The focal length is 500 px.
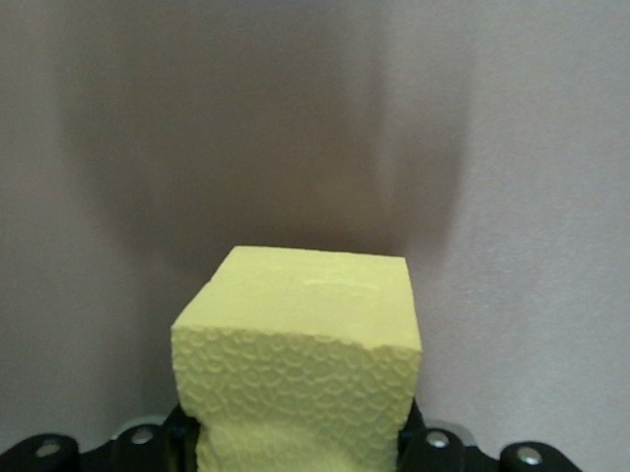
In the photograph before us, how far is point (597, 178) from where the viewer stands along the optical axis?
16.3 centimetres

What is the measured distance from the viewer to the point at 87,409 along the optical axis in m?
0.228

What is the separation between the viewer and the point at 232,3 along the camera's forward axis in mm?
164

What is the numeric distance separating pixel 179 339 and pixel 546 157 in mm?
129

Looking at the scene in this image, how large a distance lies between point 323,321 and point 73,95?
13.1 cm

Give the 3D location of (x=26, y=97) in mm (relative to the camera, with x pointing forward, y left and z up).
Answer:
(186, 107, 51)

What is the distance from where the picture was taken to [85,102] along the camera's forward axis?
0.599 feet

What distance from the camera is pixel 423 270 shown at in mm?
183

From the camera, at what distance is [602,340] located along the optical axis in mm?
180

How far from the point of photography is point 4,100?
0.187 meters

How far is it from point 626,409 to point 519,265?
0.074 meters

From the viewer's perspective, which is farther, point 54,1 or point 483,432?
point 483,432

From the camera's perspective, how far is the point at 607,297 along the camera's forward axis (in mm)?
175

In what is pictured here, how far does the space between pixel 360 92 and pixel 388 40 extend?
0.063 ft

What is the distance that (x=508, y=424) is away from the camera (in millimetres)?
197

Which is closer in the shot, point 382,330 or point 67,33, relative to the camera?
point 382,330

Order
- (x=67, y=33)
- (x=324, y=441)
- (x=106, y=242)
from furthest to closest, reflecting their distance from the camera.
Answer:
(x=106, y=242) → (x=67, y=33) → (x=324, y=441)

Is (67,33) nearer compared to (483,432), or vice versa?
(67,33)

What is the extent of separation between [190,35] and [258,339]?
4.37 inches

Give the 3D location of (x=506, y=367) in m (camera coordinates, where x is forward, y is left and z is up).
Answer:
(0.189, -0.074, -0.051)

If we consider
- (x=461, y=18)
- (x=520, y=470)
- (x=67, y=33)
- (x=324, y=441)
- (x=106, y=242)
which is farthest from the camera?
(x=106, y=242)

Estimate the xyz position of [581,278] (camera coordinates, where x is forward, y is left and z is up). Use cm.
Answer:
(17.4, -9.6, -1.5)

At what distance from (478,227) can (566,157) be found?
3.7 centimetres
